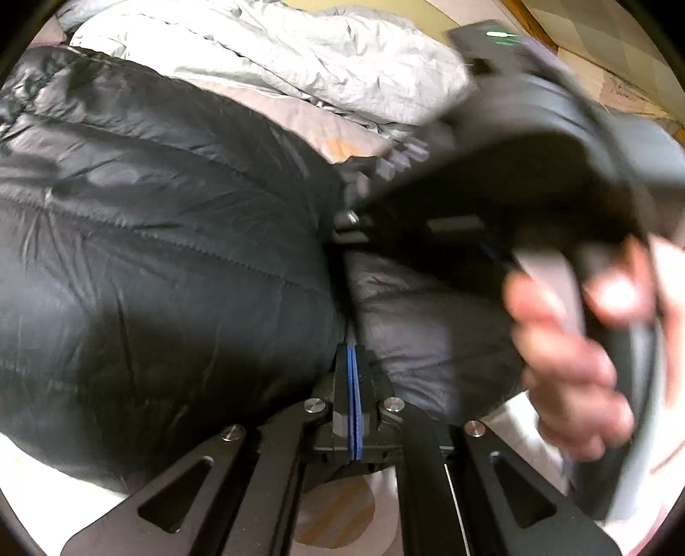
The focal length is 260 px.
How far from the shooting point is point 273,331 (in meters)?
0.088

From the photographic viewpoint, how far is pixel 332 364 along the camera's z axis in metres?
0.110

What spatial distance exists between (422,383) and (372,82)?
0.552 m

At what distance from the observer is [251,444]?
67 millimetres

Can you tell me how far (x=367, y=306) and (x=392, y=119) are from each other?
53.0cm

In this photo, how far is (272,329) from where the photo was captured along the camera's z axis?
0.289 feet

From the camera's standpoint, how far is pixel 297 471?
0.055 metres

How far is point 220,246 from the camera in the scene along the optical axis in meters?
0.081

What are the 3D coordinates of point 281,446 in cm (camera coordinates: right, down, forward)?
(-1.7, 4.5, 6.2)

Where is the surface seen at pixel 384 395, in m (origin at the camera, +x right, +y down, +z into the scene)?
(0.015, 0.040, 0.089)

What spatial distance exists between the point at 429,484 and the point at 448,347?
0.079m

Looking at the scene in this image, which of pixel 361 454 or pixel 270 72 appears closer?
pixel 361 454

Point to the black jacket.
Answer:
[162, 256]

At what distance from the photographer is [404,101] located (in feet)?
1.497

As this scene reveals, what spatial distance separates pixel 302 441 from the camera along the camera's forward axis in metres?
0.067

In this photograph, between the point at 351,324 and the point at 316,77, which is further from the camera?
the point at 316,77

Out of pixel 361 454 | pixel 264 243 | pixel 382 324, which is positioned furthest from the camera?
pixel 382 324
